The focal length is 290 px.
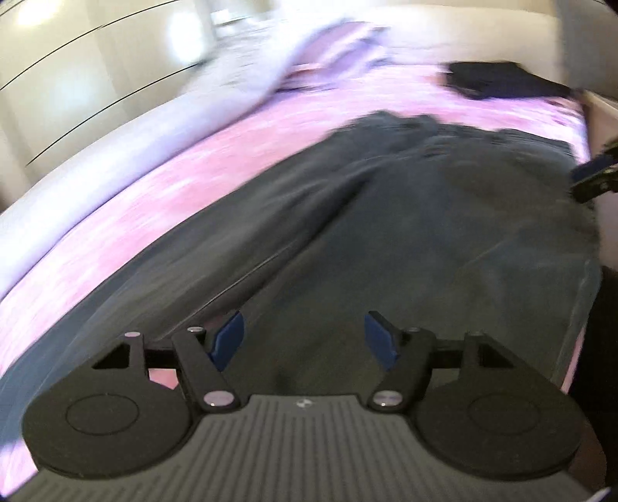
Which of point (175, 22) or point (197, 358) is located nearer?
point (197, 358)

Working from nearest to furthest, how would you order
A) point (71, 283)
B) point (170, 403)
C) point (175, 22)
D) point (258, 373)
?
point (170, 403) < point (258, 373) < point (71, 283) < point (175, 22)

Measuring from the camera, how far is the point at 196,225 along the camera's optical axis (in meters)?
0.351

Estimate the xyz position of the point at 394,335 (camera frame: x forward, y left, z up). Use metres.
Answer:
(0.097, -0.032, -0.030)

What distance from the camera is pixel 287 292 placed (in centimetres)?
20.6

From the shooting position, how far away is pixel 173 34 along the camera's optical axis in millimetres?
1419

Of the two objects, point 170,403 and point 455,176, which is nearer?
point 170,403

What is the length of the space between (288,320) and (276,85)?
0.814 m

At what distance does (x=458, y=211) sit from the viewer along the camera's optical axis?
0.210 meters

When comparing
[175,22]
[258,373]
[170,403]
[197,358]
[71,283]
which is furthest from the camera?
[175,22]

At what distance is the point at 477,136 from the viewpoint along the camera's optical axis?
0.983 ft

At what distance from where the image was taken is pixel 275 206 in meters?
0.288

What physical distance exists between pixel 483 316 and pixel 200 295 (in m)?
0.217

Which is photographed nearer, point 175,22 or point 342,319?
point 342,319

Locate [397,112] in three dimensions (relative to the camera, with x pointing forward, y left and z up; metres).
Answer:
(0.526, -0.190, 0.289)

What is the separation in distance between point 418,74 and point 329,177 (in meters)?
0.742

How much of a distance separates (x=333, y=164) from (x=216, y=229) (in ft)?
0.522

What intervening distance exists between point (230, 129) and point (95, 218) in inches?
15.91

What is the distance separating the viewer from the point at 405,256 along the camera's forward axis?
0.198 m

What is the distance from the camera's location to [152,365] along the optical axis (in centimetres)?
8.3

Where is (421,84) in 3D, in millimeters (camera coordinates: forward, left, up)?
(664, -325, 473)

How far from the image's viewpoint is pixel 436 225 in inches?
8.14

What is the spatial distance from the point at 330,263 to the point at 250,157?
372mm
